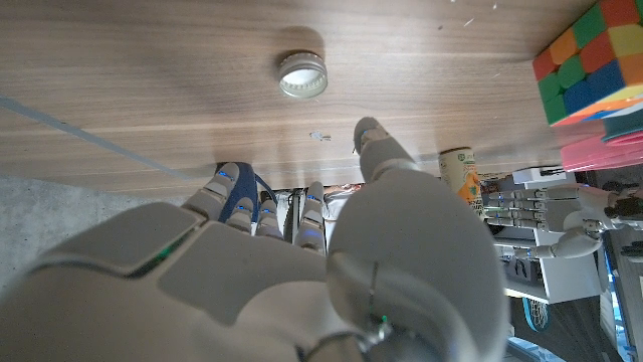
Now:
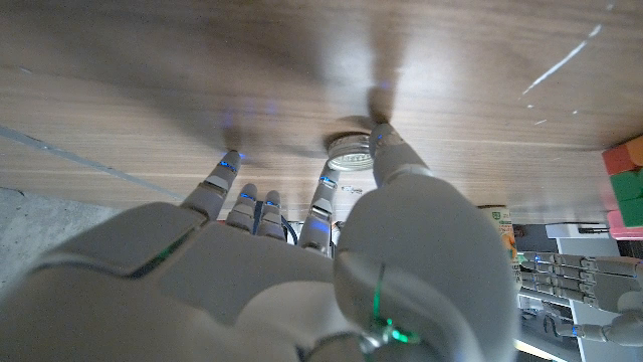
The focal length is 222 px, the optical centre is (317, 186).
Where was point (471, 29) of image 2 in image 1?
out of view
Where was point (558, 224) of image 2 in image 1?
[523, 170]
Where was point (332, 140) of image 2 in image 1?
[281, 60]
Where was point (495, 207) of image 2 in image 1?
[461, 149]
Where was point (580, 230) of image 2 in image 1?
[541, 173]
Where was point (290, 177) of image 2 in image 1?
[256, 122]
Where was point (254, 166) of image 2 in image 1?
[217, 108]
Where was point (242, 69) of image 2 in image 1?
out of view
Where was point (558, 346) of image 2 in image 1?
[527, 285]
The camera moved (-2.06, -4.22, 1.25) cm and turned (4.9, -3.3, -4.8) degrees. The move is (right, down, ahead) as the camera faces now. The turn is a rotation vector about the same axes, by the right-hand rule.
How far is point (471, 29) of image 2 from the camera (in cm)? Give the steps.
Match in image 1: out of view, so can't triangulate
Estimated depth ≈ 7.9 cm
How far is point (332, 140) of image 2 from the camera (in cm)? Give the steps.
Match in image 1: (281, 60)
Lens distortion: small, but non-square pixels can throw off triangulation
Estimated depth ≈ 16.1 cm
